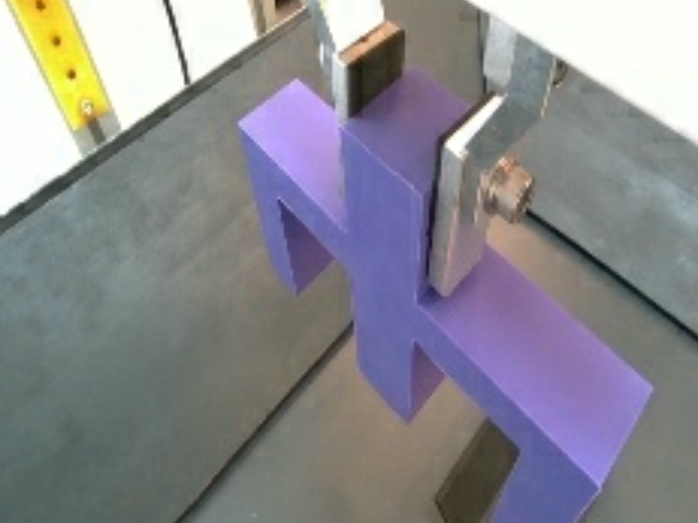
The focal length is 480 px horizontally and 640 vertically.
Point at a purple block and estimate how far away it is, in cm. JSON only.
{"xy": [569, 403], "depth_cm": 13.8}
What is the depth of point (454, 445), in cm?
40.1
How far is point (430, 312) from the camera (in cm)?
15.4
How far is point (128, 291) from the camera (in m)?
0.358
